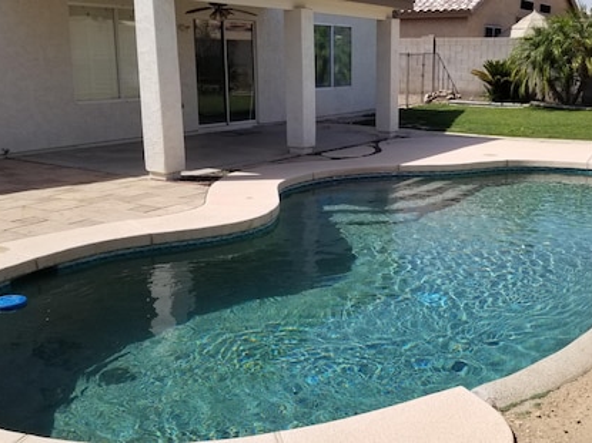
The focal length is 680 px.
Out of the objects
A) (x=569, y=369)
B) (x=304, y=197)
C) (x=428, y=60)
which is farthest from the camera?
(x=428, y=60)

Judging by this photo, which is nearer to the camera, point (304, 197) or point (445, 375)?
point (445, 375)

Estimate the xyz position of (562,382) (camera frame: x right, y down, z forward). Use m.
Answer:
(1.61, 0.98, 4.01)

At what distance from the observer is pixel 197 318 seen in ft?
20.4

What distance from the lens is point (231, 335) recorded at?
230 inches

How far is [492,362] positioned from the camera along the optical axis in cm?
520

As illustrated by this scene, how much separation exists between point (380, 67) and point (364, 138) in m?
1.69

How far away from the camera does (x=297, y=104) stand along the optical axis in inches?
509

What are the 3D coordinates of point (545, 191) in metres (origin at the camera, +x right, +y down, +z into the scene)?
(4.17, -0.50, 11.10)

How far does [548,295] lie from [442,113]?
14551 millimetres

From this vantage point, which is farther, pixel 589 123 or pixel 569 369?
pixel 589 123

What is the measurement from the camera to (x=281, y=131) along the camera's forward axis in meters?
16.5

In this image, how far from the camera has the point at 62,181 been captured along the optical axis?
1049 centimetres

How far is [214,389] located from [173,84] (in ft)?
20.8

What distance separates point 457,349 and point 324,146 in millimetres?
9390

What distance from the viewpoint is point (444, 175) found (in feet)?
39.8

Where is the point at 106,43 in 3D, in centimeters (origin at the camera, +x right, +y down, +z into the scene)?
(-372, -352, 1389)

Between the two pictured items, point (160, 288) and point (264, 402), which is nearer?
point (264, 402)

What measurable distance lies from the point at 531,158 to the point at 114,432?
10359mm

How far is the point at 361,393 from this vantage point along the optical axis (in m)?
4.81

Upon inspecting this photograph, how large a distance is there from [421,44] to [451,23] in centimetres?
334

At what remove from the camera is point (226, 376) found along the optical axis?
510cm

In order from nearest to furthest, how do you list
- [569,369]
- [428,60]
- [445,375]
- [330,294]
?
[569,369] < [445,375] < [330,294] < [428,60]
